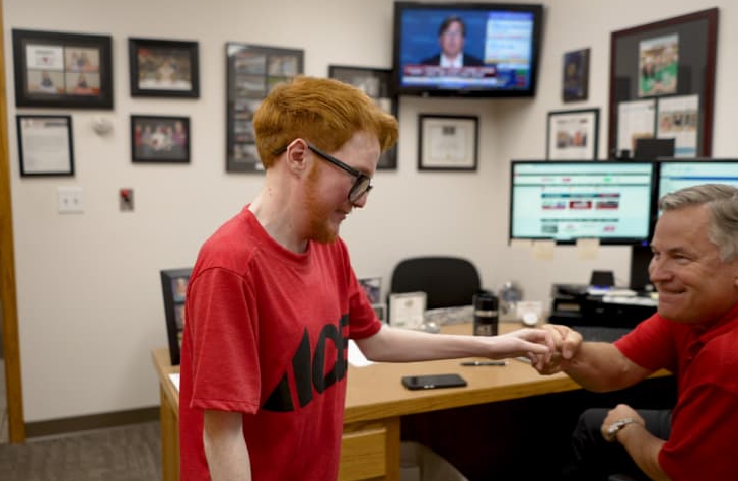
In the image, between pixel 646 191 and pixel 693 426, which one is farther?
pixel 646 191

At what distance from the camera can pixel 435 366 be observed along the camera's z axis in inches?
83.5

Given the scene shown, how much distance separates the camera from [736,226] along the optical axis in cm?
144

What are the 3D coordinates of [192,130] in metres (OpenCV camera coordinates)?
(-0.96, -0.59, 3.56)

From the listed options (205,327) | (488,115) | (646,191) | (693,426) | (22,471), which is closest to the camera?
(205,327)

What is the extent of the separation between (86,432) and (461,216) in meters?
2.55

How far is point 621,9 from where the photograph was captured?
3383mm

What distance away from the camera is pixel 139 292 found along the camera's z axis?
3522 mm

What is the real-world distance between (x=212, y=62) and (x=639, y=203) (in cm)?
230

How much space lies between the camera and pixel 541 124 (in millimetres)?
3948

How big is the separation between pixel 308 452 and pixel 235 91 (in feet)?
9.04

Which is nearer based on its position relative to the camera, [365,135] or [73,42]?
[365,135]

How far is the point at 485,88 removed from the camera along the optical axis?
3876mm

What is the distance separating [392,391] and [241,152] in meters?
2.18

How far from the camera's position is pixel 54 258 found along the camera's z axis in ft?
10.9

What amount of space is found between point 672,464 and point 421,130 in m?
2.93

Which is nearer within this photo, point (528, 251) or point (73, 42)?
point (73, 42)

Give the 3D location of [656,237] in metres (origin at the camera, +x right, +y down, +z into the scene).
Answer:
(0.68, -0.01, 1.55)

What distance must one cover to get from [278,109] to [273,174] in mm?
114

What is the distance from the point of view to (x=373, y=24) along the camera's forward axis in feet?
12.9

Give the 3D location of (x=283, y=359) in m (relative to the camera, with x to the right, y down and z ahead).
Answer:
(-0.15, 0.21, 1.13)

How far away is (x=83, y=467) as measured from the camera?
3054 millimetres

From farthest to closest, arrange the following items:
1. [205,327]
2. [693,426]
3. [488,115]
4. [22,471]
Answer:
[488,115] > [22,471] > [693,426] > [205,327]
